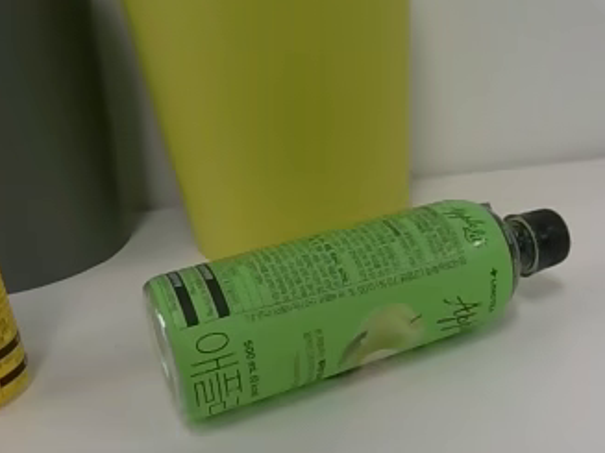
Operator: Would the green plastic bottle go between two walls 1.8 inches apart? Return JSON.
Robot: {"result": false}
Operator: Which lies at the greater depth: the green plastic bottle or the light green bin? Return JSON.
Robot: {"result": "light green bin"}
